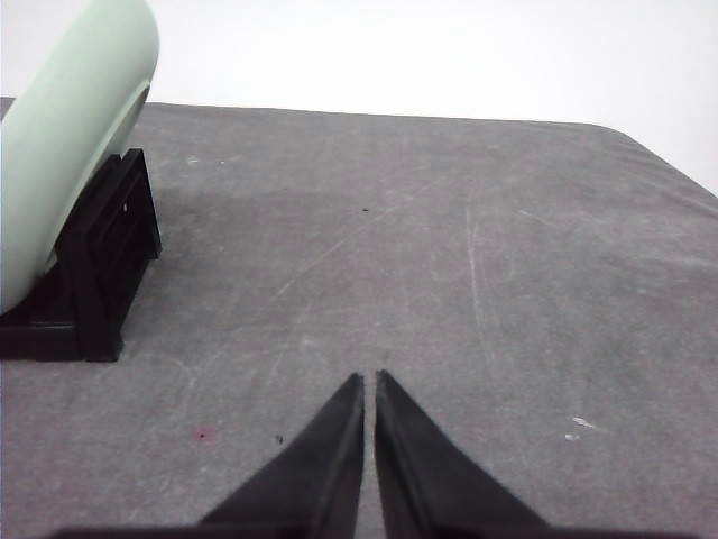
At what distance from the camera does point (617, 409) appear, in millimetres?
277 mm
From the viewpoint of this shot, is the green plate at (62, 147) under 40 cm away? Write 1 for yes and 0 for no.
1
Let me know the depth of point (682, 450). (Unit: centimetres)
25.7 cm
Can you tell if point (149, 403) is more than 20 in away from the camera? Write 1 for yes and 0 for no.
0
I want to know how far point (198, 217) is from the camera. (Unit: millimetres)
422 mm
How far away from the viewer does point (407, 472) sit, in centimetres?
7.8 cm
